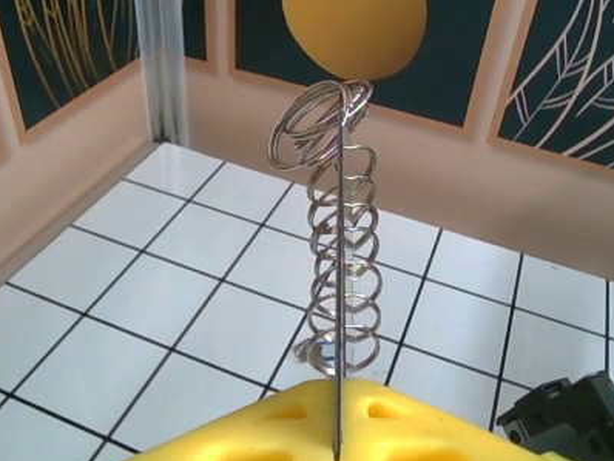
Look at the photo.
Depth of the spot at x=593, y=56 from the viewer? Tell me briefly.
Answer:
61.8 centimetres or so.
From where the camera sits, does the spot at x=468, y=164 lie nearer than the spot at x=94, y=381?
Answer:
no
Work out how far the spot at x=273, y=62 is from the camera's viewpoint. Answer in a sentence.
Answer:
I'd estimate 77.8 centimetres.
